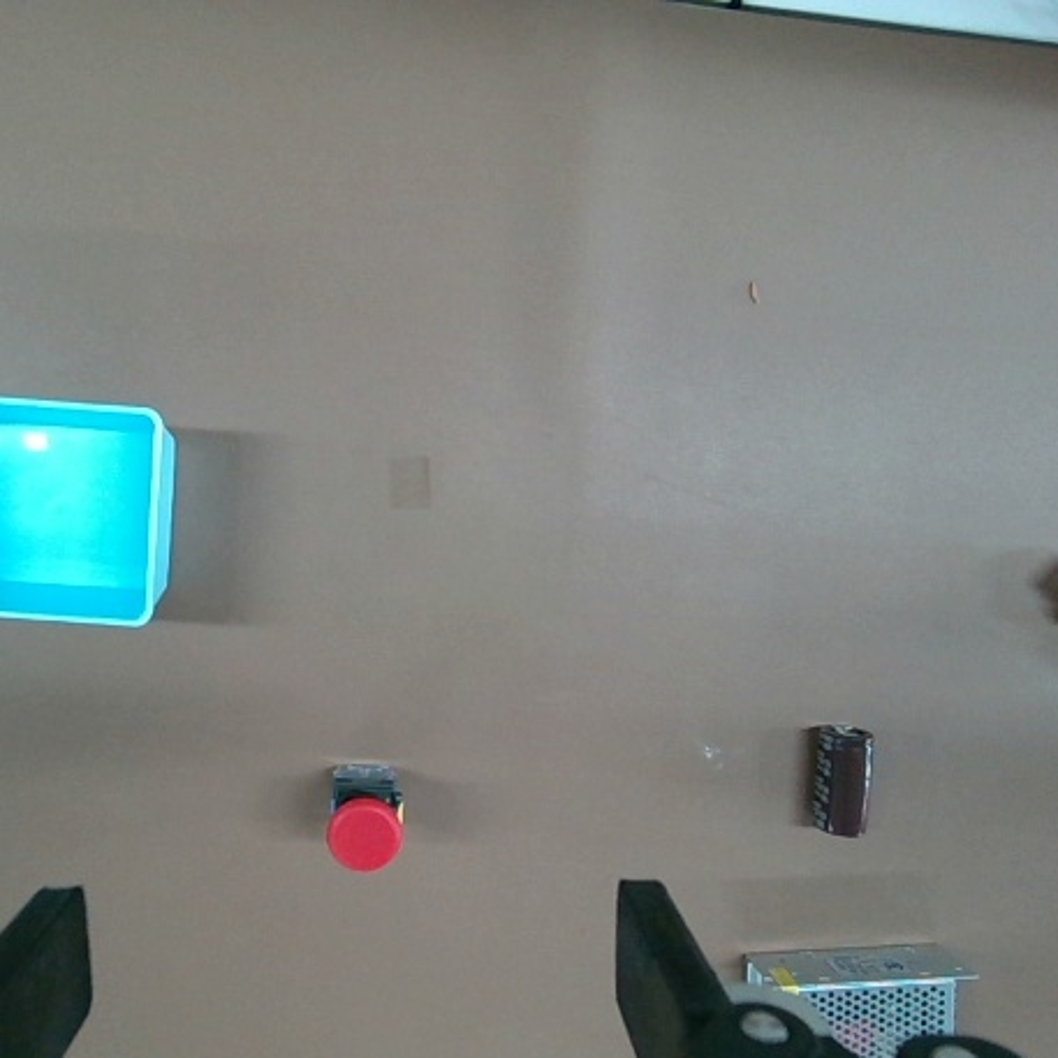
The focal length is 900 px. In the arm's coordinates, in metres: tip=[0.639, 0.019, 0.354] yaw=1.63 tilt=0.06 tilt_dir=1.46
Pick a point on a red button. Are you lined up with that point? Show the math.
Red button: pixel (364, 834)
Where the gripper would land: (362, 612)
Gap right in the image: about -0.002 m
Gap up in the image: about -0.104 m
Image right, in the arm's axes = (cos(yaw), sin(yaw)) = (cos(1.63), sin(1.63)) = (-0.059, 0.998)
Image up, in the arm's axes = (-sin(yaw), cos(yaw)) = (-0.998, -0.059)
Move = gap right * image right + gap up * image up = -0.002 * (-0.059, 0.998) + (-0.104) * (-0.998, -0.059) = (0.104, 0.004) m
Goal = tip + move = (0.639, 0.019) + (0.104, 0.004) = (0.743, 0.023) m
Distance to move = sqrt(0.104^2 + 0.004^2) = 0.104 m
Lined up (within 0.02 m)? 0.104 >= 0.02, so no
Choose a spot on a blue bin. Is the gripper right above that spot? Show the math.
Blue bin: pixel (3, 508)
Where the gripper would land: (362, 612)
Gap right in the image: about -0.201 m
Gap up in the image: about 0.065 m
Image right, in the arm's axes = (cos(yaw), sin(yaw)) = (cos(1.63), sin(1.63)) = (-0.059, 0.998)
Image up, in the arm's axes = (-sin(yaw), cos(yaw)) = (-0.998, -0.059)
Move = gap right * image right + gap up * image up = -0.201 * (-0.059, 0.998) + 0.065 * (-0.998, -0.059) = (-0.053, -0.204) m
Goal = tip + move = (0.639, 0.019) + (-0.053, -0.204) = (0.586, -0.185) m
Distance to move = sqrt((-0.053)^2 + (-0.204)^2) = 0.211 m
Lined up (within 0.02 m)? 0.211 >= 0.02, so no
